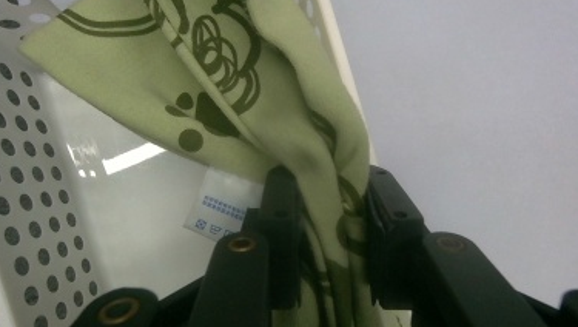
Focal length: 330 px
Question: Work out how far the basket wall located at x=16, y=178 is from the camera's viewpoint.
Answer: Around 162 mm.

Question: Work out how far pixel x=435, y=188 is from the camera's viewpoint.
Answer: Around 249 mm.

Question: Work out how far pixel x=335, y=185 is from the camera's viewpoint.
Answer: Around 90 mm.

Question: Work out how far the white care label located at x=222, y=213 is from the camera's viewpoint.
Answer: Around 124 mm.

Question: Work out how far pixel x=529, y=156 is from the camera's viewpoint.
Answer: Around 265 mm.

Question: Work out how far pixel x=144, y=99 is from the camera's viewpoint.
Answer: Around 114 mm.

